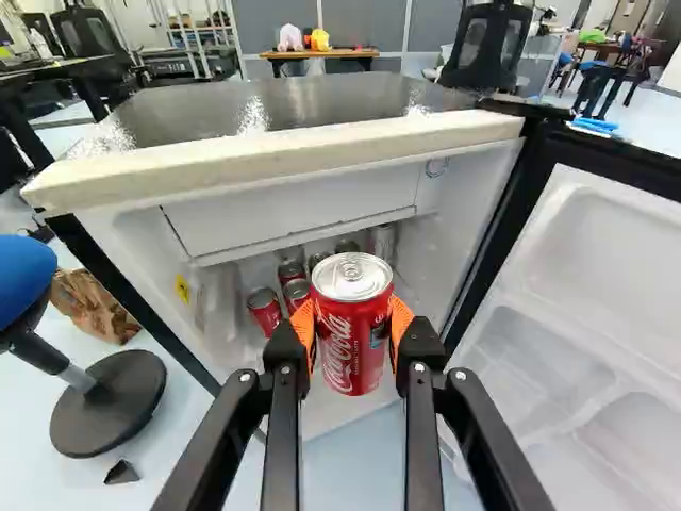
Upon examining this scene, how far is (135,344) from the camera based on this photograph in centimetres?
94.7

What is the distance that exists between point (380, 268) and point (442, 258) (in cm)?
30.5

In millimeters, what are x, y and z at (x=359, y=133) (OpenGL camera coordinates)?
(7, 120, -228)

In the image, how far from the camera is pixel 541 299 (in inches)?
11.67

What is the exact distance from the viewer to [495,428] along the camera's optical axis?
9.8 cm

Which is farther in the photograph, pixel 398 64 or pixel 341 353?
pixel 398 64

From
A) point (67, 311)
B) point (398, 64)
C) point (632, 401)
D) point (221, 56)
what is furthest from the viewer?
point (221, 56)

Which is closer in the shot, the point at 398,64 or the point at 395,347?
the point at 395,347

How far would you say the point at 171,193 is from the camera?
0.622 feet

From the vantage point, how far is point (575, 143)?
0.244m

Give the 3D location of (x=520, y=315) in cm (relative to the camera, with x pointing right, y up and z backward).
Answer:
(22.0, -6.3, -32.8)

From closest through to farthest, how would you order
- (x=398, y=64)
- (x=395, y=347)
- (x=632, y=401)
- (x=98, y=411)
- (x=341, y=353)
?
(x=395, y=347) → (x=341, y=353) → (x=632, y=401) → (x=98, y=411) → (x=398, y=64)

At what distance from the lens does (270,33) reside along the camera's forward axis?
7.973ft

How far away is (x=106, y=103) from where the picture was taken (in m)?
2.111

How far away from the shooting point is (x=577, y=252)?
0.264 meters

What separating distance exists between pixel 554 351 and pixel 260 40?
3.387 meters

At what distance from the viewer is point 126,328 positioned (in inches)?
37.06

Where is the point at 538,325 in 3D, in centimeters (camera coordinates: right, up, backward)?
(23.0, -7.1, -30.9)

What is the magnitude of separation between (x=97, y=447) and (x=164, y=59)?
225.96 inches

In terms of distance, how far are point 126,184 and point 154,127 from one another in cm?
12.3

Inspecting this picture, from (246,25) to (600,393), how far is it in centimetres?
348.2

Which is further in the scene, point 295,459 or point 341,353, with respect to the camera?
point 341,353

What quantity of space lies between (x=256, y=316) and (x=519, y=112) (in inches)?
18.86
